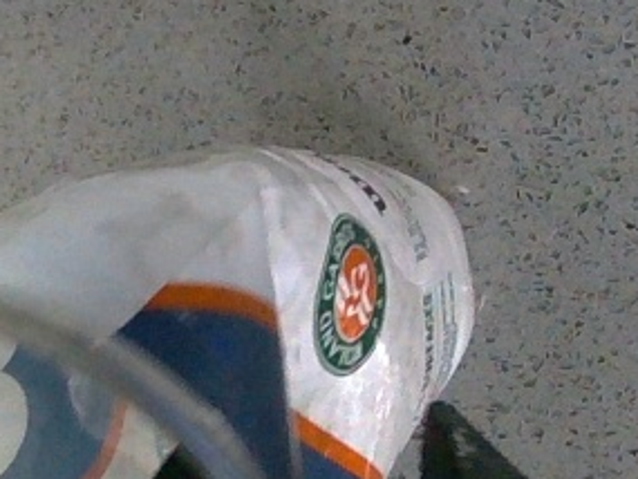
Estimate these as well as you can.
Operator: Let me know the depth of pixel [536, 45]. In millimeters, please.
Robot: Maybe 256 mm.
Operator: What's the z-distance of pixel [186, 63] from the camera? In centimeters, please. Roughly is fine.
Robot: About 29 cm.
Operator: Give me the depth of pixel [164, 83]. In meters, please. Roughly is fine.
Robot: Around 0.30 m.
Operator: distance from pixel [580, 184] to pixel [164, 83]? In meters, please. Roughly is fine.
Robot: Somewhere around 0.14 m.
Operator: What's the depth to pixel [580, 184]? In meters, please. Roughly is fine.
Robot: It's about 0.26 m away.
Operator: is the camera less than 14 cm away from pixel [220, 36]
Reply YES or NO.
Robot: NO.
